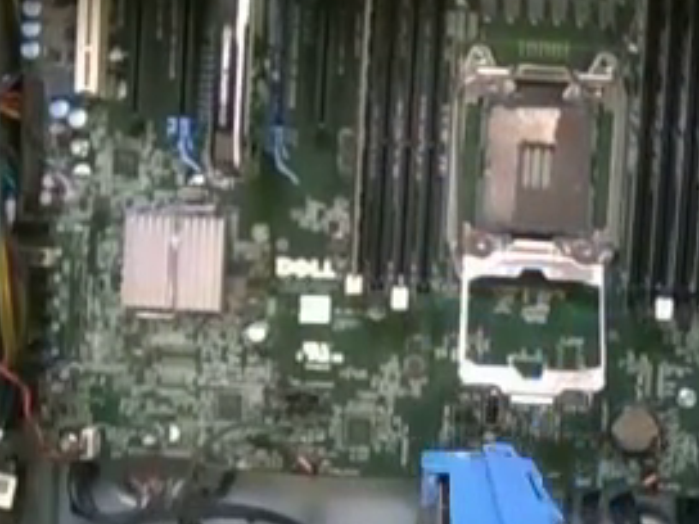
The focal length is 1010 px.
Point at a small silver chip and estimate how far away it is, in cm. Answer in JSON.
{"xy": [170, 245], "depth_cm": 44.2}
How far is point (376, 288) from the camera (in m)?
0.451
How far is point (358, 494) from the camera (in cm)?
46.6
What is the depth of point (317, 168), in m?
0.447
